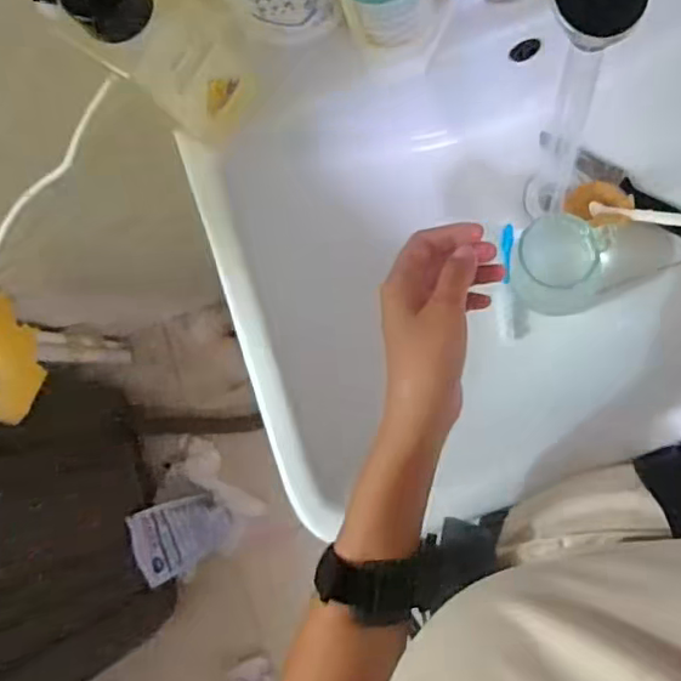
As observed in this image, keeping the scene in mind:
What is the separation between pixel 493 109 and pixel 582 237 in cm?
14.3

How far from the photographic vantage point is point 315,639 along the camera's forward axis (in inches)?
15.42

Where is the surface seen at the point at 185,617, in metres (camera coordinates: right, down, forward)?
(-0.293, 0.551, 1.462)

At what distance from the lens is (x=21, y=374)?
1048 mm

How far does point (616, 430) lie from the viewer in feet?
1.654

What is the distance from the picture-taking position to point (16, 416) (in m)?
1.047

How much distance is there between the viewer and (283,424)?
54.8cm

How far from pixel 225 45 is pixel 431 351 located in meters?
0.279

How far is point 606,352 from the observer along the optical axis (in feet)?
2.064

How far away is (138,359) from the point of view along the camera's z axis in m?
1.510

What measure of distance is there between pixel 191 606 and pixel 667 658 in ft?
4.484

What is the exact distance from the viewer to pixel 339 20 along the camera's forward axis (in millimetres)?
519

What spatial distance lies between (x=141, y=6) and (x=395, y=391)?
0.273 meters

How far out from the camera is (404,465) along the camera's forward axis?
0.397m

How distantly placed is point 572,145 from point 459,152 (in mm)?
122

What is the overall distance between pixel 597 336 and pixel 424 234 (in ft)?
0.939

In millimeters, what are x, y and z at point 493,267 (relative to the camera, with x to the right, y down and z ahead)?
(106, -50, 447)

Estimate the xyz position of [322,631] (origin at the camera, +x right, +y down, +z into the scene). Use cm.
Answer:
(-0.6, 16.1, 39.1)
